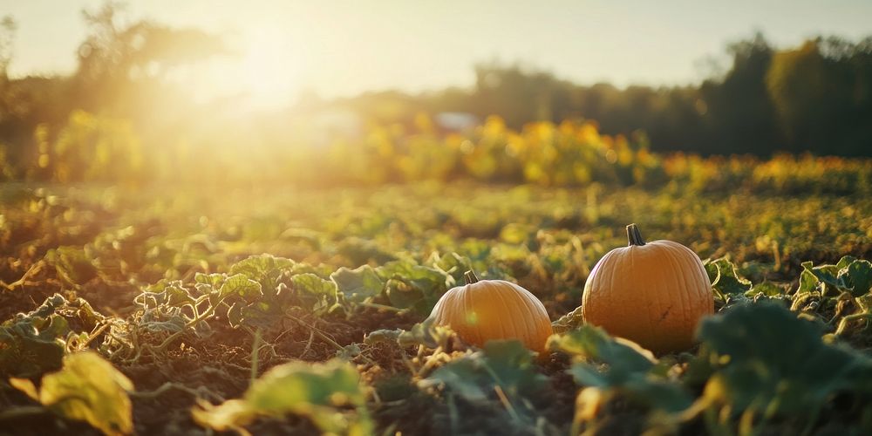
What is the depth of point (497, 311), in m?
2.121
